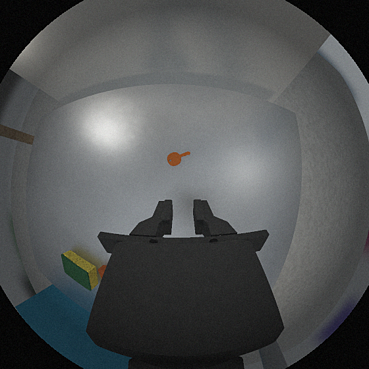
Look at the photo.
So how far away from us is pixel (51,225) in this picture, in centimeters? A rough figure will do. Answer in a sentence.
Relative to the camera, pixel (51,225) sits at a depth of 24 cm.
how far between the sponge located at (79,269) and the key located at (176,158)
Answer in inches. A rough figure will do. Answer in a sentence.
In the real scene, the sponge located at (79,269) and the key located at (176,158) are separated by 13 in, point to point.
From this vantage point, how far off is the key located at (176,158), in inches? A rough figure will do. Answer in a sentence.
The distance from the camera to the key located at (176,158) is 9 in.
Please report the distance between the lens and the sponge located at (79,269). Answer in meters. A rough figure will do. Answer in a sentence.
Seen from the camera, the sponge located at (79,269) lies at a depth of 0.19 m.
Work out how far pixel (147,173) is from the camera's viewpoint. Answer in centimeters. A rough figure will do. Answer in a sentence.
Measured from the camera, pixel (147,173) is 22 cm away.
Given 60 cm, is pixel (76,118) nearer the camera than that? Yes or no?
yes
